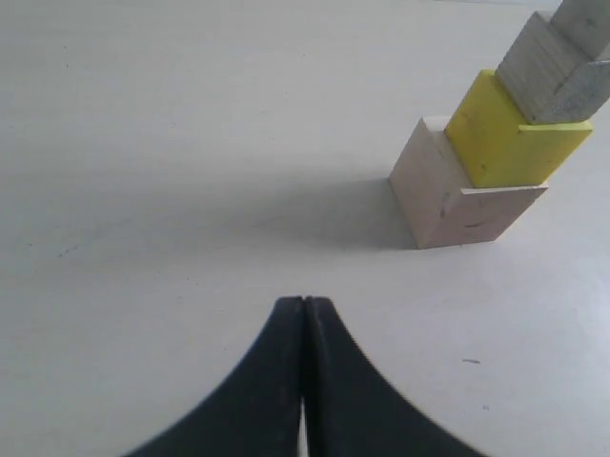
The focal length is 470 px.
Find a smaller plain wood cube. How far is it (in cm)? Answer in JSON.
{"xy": [448, 213], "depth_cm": 36.2}
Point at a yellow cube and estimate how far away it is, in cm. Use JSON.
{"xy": [502, 151], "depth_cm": 31.8}
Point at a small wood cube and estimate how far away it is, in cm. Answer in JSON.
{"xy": [556, 85], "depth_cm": 28.5}
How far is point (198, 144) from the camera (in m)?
0.422
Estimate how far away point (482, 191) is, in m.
0.348
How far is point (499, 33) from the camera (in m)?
0.642
